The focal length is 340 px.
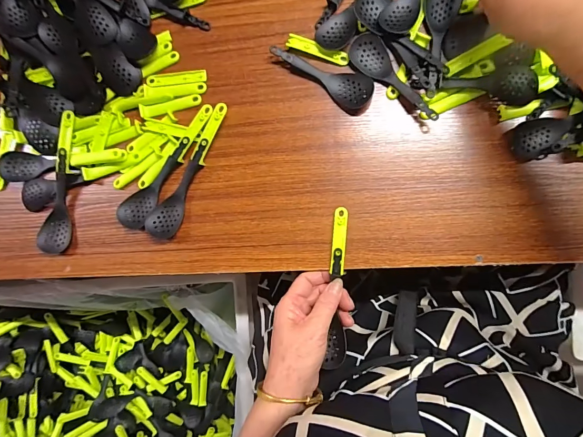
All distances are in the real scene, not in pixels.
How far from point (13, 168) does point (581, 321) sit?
0.85 m

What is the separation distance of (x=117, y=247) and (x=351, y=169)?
305 millimetres

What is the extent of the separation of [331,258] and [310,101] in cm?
18.8

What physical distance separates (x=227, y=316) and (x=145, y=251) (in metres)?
0.32

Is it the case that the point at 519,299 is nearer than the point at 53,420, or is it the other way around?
the point at 519,299

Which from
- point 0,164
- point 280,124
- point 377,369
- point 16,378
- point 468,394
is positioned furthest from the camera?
point 16,378

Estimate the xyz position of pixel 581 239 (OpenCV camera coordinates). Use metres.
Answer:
(0.310, 0.022, 0.352)

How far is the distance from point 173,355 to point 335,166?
24.27 inches

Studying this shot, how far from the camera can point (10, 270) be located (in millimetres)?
466

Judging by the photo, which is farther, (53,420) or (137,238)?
(53,420)

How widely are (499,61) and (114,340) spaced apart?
0.90 m

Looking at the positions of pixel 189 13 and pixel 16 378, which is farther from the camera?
pixel 16 378

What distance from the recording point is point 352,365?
392 millimetres

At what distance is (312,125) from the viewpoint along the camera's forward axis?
15.83 inches

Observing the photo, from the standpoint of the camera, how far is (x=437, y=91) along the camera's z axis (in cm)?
37.5

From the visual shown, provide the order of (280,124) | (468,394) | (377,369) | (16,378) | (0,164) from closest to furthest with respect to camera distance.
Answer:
(468,394) < (377,369) < (280,124) < (0,164) < (16,378)

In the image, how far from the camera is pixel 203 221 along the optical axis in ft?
1.37

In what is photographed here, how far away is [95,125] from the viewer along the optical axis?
438 millimetres

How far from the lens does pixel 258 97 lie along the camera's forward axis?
414 mm

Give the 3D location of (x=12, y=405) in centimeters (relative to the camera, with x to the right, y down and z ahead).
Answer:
(-59.5, 39.9, 75.0)

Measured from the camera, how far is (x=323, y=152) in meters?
0.40

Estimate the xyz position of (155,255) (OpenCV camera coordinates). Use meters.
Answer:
(-0.168, 0.045, 0.427)

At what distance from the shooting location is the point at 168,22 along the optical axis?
1.442ft
